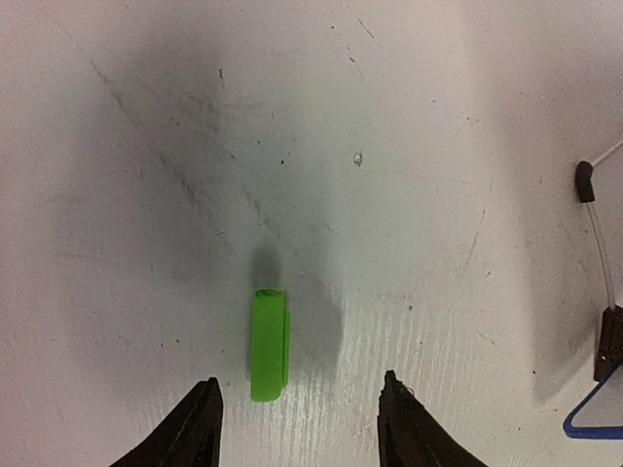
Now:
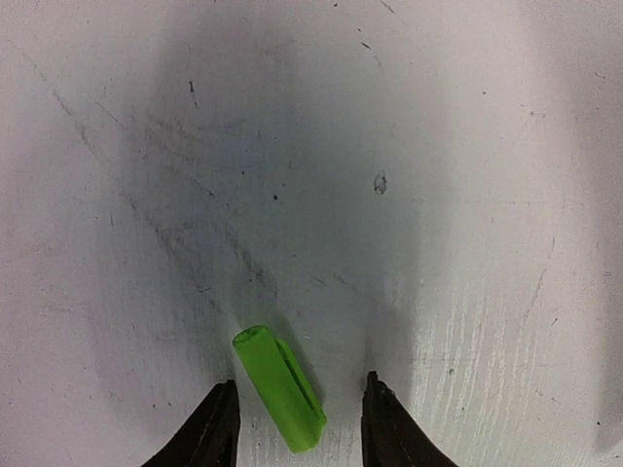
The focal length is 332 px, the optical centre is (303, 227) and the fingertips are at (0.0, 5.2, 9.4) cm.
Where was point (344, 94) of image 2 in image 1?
[335, 93]
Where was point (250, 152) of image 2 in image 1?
[265, 127]
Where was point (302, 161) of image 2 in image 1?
[303, 138]
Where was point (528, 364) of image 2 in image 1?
[469, 307]
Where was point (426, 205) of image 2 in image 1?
[390, 177]
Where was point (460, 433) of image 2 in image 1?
[421, 366]
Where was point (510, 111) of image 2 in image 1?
[453, 115]
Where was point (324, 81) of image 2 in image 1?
[322, 82]
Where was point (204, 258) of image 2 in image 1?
[223, 206]
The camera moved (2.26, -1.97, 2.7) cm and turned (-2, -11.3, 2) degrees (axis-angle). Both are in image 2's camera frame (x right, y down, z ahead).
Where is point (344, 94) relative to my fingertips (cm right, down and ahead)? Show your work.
Match in image 1: (335, 93)
Lens distortion: small
Corrected for the turn = (335, 93) rotated by (2, 11.3, -2) degrees = (399, 72)
Disparity in x = 399 − 344 = 55 px
Pixels from centre = 399 − 303 = 96 px
Depth = (focal length × move right − pixels from centre × move ahead) ÷ disparity = (332 × 2.26 − 96 × 2.7) ÷ 55 = (750.32 − 259.2) ÷ 55 = 491.12 ÷ 55 = 8.9 cm
Right of the camera ≈ 1.2 cm
Down from the camera ≈ -3.8 cm
From the fingertips = (right, down, depth) − fingertips = (1.2, -3.8, 8.9) − (0.0, 5.2, 9.4) = (1.2, -9.0, -0.5) cm
Would the fingertips close on that exact spot? no
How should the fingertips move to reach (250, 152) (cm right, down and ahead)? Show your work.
Match in image 1: (265, 127)
Lens distortion: small
Corrected for the turn = (265, 127) rotated by (2, 11.3, -2) degrees = (327, 115)
Disparity in x = 327 − 250 = 77 px
Pixels from centre = 327 − 303 = 24 px
Depth = (focal length × move right − pixels from centre × move ahead) ÷ disparity = (332 × 2.26 − 24 × 2.7) ÷ 77 = (750.32 − 64.8) ÷ 77 = 685.52 ÷ 77 = 8.9 cm
Right of the camera = (x − centre x) × depth ÷ focal length = (250 − 303) × 8.9 ÷ 332 = -1.4 cm
Down from the camera = (y − centre y) × depth ÷ focal length = (152 − 227) × 8.9 ÷ 332 = -2.0 cm
From the fingertips = (right, down, depth) − fingertips = (-1.4, -2.0, 8.9) − (0.0, 5.2, 9.4) = (-1.4, -7.2, -0.5) cm
Would the fingertips close on that exact spot? no
